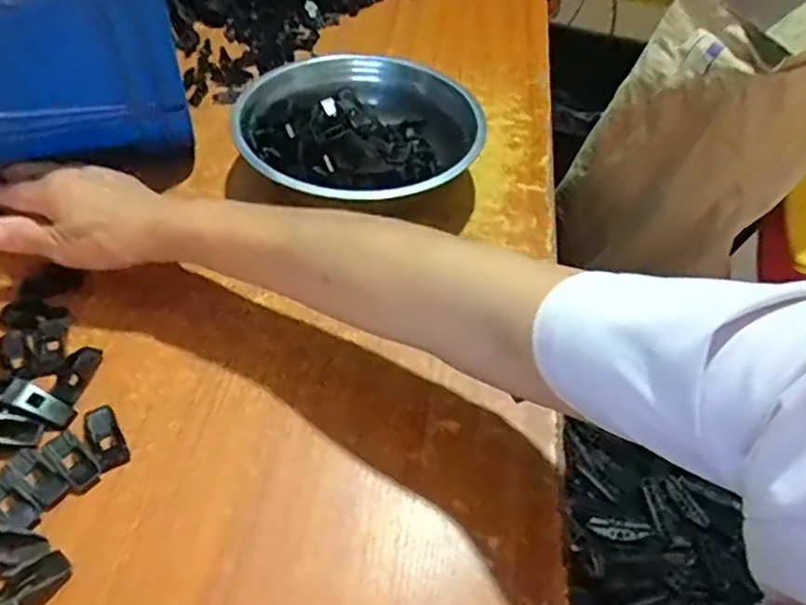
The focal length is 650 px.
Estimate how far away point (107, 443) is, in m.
0.387
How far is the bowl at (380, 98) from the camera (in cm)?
55.2
